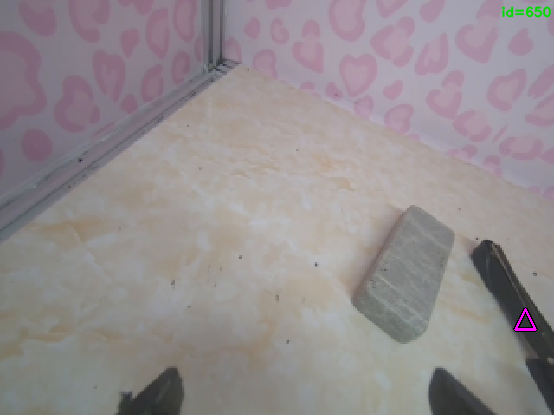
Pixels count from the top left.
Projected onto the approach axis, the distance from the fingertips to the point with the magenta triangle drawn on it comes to 15.6 centimeters.
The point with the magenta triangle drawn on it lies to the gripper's right.
